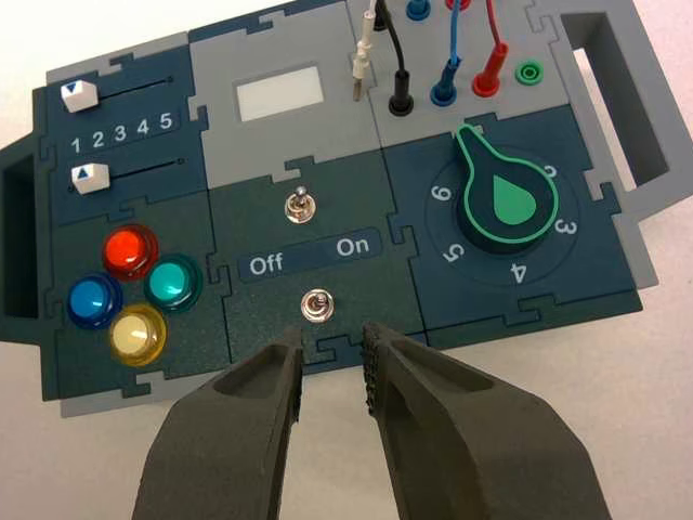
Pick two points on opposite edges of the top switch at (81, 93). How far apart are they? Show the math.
Physical size ~ 2.2 cm
Endpoints: (62, 100), (96, 89)
Size in the image = sqrt((96 - 62)**2 + (100 - 89)**2) = 36 px
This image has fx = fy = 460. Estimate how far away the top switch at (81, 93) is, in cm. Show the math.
Distance from the camera = focal length * physical size / size in the image = 460 * 2.2 / 36 = 28.1 cm
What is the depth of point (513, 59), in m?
0.257
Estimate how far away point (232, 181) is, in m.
0.271
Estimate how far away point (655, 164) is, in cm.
23.8
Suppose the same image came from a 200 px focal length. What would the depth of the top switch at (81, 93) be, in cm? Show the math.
Distance from the camera = focal length * physical size / size in the image = 200 * 2.2 / 36 = 12.2 cm
